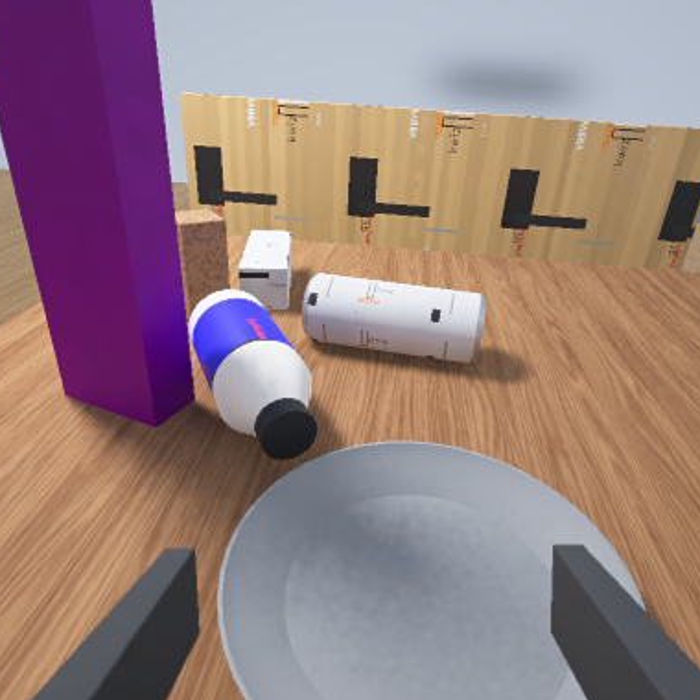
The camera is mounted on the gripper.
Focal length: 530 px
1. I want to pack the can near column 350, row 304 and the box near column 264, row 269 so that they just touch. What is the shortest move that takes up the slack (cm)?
4 cm
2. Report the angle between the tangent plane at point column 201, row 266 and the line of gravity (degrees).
0 degrees
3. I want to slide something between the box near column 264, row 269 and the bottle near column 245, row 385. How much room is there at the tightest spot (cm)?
8 cm
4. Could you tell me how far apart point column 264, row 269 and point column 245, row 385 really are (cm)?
20 cm
